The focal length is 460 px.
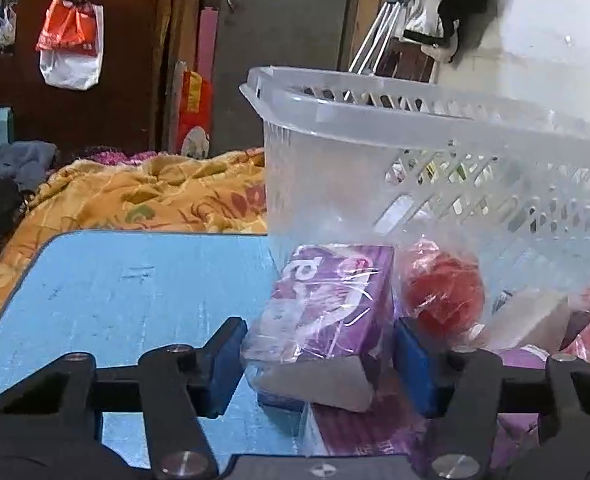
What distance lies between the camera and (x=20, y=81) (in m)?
1.99

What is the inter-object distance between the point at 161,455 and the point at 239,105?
8.845 ft

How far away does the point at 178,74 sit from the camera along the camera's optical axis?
2.35 meters

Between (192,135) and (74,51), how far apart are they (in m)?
0.83

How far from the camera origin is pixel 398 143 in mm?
188

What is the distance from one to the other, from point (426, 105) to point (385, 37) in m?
1.56

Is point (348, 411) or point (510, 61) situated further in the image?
point (510, 61)

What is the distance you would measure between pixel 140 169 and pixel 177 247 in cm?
92.7

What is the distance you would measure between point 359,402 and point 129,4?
93.28 inches

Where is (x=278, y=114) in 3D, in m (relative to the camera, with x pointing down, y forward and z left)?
(-0.054, 0.195, 0.007)

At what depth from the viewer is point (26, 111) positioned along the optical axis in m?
2.06

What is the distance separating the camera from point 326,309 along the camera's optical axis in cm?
14.5

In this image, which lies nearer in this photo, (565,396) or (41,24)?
(565,396)

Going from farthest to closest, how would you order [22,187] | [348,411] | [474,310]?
[22,187] > [474,310] > [348,411]

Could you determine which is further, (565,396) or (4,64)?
(4,64)

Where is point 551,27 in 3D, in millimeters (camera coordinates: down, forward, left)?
(-544, 953, -654)

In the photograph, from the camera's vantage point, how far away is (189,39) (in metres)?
2.39

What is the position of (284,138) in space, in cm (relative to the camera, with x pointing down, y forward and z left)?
(-4.8, 21.4, 0.5)

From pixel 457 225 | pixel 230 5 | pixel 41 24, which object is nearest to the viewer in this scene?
pixel 457 225

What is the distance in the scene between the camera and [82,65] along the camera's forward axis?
2.00 metres

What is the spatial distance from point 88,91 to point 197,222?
161.5 cm

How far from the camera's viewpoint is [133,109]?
2.21 metres

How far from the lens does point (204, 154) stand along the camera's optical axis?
2.58 metres
